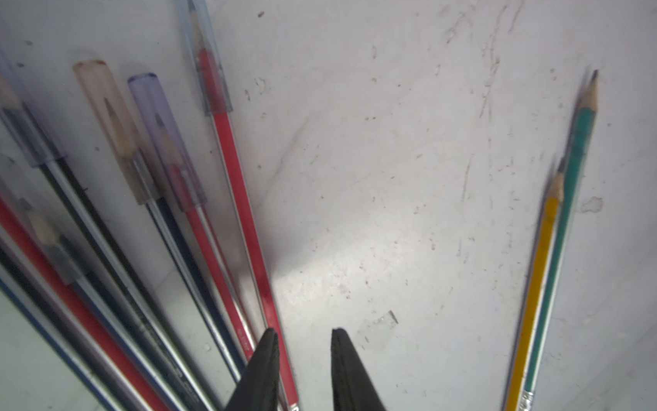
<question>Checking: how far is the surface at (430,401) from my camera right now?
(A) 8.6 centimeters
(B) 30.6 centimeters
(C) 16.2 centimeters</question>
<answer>(C)</answer>
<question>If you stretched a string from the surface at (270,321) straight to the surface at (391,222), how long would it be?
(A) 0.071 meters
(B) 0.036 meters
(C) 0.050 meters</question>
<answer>(A)</answer>
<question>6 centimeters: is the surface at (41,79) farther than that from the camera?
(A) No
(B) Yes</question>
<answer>(B)</answer>
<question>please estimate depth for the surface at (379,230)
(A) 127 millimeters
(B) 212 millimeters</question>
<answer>(A)</answer>
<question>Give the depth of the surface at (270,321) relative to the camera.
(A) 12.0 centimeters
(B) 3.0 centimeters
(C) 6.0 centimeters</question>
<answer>(A)</answer>
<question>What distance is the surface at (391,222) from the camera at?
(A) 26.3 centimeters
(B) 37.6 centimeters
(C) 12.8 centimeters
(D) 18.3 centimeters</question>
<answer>(C)</answer>
